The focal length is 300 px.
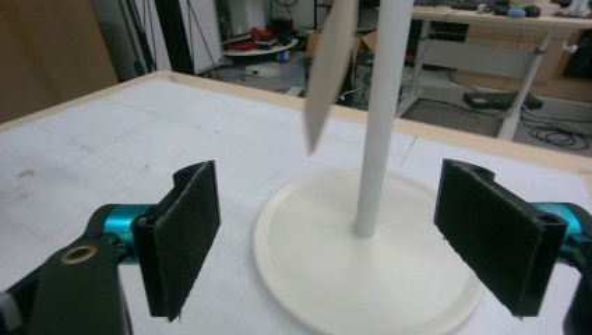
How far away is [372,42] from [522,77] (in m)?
1.25

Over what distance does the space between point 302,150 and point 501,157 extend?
0.866 ft

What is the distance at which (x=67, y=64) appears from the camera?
1718 millimetres

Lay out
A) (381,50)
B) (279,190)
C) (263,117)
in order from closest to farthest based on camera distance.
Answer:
(381,50) < (279,190) < (263,117)

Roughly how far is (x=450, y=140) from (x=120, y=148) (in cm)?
48.1

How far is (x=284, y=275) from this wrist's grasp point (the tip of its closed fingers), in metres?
0.16

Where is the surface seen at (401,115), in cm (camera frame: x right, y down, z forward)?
(66.4, -32.7, 190.6)

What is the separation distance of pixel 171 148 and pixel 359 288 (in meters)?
0.33

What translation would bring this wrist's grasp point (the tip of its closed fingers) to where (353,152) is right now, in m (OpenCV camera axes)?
(0.070, -0.026, 0.302)

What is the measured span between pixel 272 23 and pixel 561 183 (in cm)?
340.7

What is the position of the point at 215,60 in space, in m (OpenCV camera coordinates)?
(-0.711, -0.947, 2.693)

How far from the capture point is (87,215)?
328 millimetres

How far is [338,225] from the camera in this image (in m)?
0.29

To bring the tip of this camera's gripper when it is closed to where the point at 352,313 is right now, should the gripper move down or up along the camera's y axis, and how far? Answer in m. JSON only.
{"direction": "down", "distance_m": 0.099}

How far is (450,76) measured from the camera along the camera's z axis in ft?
8.27

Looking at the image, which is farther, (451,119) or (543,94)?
(543,94)

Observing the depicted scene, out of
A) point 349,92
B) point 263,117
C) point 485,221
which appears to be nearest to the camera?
point 485,221

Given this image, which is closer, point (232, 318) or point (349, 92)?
point (232, 318)

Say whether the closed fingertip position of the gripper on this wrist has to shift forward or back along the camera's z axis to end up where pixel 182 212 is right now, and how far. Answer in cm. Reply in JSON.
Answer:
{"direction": "back", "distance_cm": 3.4}

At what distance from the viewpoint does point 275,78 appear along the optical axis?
2.69 m

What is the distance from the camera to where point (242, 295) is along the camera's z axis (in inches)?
9.63

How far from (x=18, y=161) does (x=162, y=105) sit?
0.23m

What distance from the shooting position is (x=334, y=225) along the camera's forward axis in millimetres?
290

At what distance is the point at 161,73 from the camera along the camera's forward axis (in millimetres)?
775

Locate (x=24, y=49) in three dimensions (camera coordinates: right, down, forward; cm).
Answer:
(-139.0, -60.3, 154.7)

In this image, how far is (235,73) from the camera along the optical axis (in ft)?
9.28

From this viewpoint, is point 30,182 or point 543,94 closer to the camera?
point 30,182
